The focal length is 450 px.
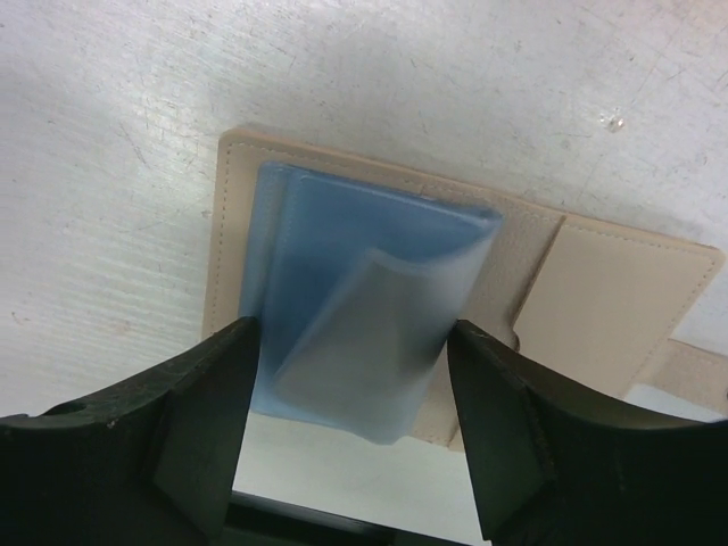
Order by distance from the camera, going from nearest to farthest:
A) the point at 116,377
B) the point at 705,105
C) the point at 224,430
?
the point at 224,430, the point at 705,105, the point at 116,377

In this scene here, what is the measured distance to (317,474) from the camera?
0.192m

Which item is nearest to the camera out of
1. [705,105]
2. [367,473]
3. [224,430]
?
[224,430]

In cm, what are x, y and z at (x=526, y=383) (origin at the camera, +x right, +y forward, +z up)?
(3.3, 8.8, -2.2)

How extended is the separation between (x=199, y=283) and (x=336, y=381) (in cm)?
5.6

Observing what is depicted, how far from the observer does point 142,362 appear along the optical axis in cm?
16.1

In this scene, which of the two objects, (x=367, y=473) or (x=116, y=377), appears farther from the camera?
(x=367, y=473)

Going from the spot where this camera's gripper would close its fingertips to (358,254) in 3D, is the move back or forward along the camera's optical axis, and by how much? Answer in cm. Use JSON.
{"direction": "back", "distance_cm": 1.8}

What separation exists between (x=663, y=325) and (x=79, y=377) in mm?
219

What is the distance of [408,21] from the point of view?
0.391 feet

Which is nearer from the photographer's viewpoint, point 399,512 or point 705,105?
point 705,105

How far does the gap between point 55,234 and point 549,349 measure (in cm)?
17.5

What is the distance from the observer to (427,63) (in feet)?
0.406

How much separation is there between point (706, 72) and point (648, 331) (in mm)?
91

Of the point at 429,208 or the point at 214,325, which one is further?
the point at 214,325

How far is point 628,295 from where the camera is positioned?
0.162 meters

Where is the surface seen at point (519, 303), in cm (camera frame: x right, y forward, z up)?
(5.7, 16.0, -1.1)

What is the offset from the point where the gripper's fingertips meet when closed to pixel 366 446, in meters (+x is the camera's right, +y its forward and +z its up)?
(0.005, 0.036, -0.054)

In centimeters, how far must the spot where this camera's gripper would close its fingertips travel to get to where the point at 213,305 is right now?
4.8

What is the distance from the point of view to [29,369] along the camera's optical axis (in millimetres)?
159

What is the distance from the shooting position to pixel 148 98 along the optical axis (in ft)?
0.404

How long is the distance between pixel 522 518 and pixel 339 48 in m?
0.119

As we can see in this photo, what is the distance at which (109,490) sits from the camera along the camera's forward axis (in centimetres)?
6.1

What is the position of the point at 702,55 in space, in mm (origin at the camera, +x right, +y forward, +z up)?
(98, 127, 62)

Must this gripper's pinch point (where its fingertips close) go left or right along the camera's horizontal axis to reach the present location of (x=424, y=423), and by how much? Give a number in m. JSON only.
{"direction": "right", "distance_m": 0.029}

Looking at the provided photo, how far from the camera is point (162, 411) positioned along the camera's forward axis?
76 millimetres

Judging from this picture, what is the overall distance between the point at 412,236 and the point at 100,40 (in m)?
0.098
